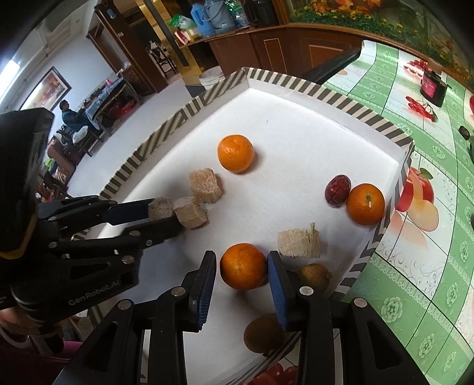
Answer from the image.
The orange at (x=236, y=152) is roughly 0.03 m across.
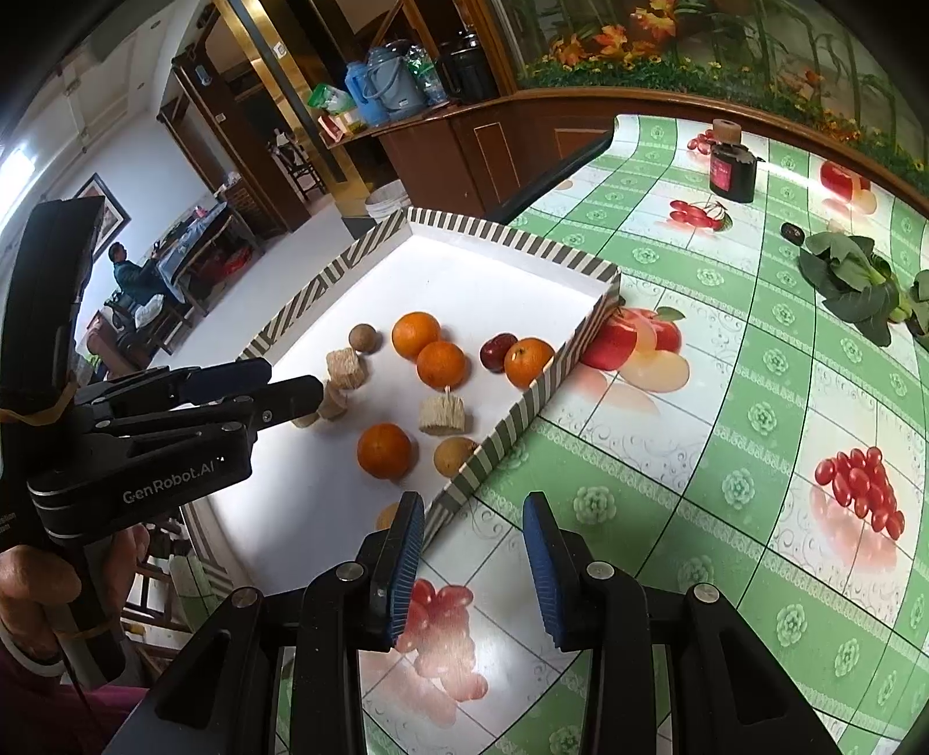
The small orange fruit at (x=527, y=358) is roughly 0.03 m across.
